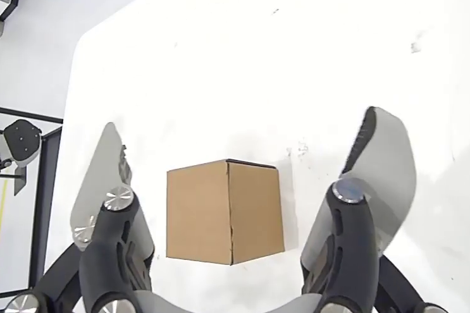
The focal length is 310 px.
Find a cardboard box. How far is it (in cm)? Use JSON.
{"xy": [224, 211], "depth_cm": 25.3}
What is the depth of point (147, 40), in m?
0.535
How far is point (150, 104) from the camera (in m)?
0.491
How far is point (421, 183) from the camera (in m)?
0.232
